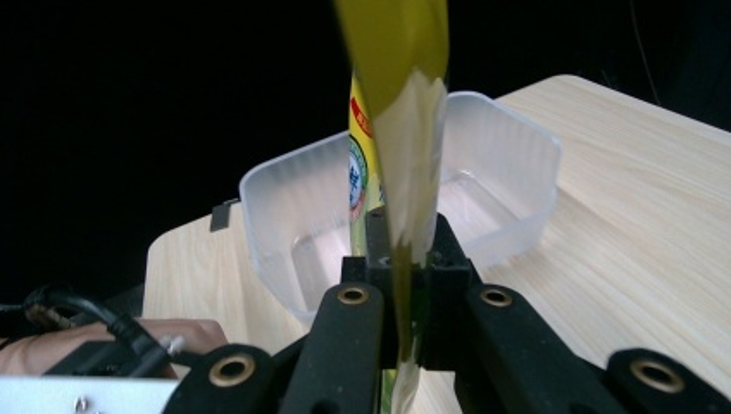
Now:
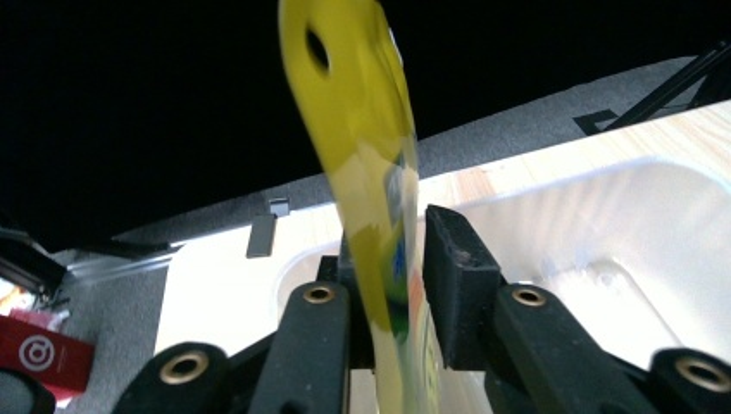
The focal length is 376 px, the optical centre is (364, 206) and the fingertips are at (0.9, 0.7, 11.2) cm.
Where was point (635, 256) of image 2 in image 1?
[479, 167]
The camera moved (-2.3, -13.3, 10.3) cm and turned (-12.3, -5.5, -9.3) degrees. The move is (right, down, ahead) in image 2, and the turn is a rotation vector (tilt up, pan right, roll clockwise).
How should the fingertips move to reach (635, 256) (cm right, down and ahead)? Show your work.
Match in image 1: (479, 167)
Lens distortion: small
With the camera's turn undone = (479, 167) rotated by (12.3, 5.5, 9.3) degrees = (538, 104)
Shift in y = 104 - 256 = -152 px
Pixels from centre = 104 - 206 = -102 px
Depth = (focal length * move down - pixels from centre * move ahead) / shift = (376 * (-13.3) - (-102) * 10.3) / (-152) = (-5000.8 - (-1050.6)) / (-152) = -3950.2 / (-152) = 26.0 cm
Right of the camera ≈ 18.9 cm
Down from the camera ≈ 3.5 cm
Offset = (right, down, depth) - fingertips = (18.9, 3.5, 26.0) - (0.9, 0.7, 11.2) = (18.0, 2.8, 14.8) cm
Between the fingers? no
